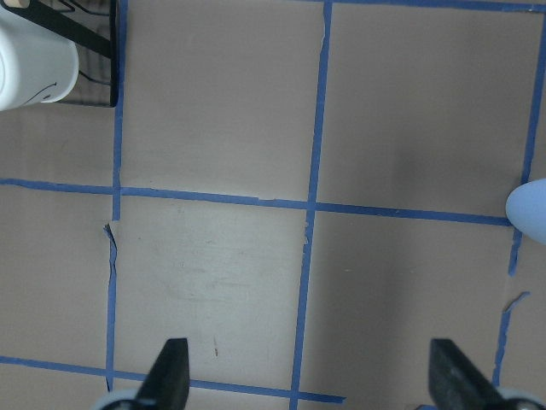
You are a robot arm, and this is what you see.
1. Depth to point column 65, row 137, please.
48.5 cm.
2. Distance of point column 241, row 308 from the lens?
49.2 cm.
3. Give me the depth of point column 203, row 221.
48.4 cm.
4. What's the spatial distance between point column 241, row 308 and point column 466, row 287?
27.1 cm.
5. Need depth of point column 466, row 287 from the camera.
46.8 cm.
